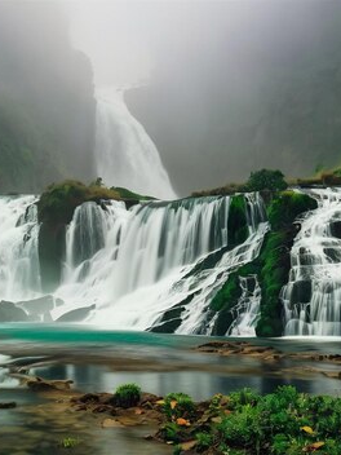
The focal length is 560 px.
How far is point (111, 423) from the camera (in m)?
7.660
